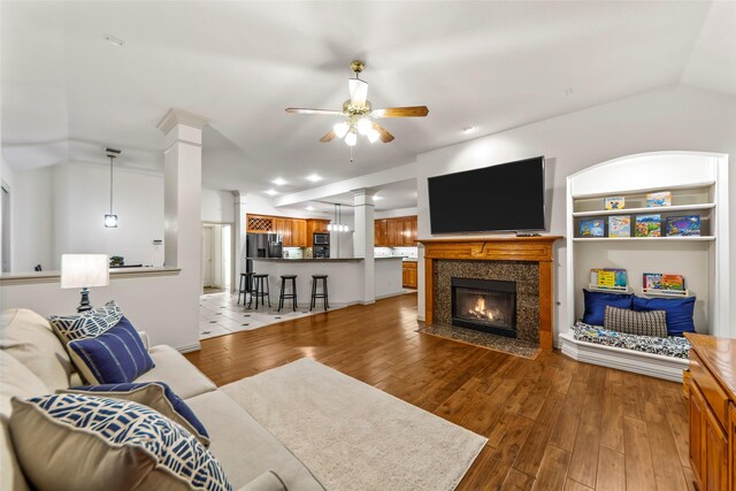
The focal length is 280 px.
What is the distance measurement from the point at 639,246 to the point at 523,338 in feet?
5.48

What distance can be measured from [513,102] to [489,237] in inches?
68.1

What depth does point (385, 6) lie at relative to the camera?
1.90 metres

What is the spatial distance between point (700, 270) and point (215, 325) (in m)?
6.27

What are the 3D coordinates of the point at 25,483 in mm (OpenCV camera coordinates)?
(-751, 523, 625)

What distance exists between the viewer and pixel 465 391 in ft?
8.30

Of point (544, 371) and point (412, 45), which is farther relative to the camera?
point (544, 371)

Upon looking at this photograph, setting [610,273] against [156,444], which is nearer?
[156,444]

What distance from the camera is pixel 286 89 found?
9.30 ft

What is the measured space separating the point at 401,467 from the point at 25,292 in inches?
138

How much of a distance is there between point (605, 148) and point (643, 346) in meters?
2.12

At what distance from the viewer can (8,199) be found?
180 inches

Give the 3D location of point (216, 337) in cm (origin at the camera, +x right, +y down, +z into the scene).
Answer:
(-218, 133, 411)

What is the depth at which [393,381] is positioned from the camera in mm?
2732

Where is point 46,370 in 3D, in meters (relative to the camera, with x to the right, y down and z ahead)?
(-1.42, 0.55, 1.25)

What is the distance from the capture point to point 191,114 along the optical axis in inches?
134

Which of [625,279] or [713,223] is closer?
[713,223]

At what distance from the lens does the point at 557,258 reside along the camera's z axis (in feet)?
11.7

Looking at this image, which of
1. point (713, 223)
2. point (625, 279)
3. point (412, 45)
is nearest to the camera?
point (412, 45)

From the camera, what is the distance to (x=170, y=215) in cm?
360

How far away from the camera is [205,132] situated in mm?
3945

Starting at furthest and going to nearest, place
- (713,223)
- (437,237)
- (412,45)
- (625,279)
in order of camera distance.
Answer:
(437,237) > (625,279) > (713,223) > (412,45)

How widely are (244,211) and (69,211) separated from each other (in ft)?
11.3
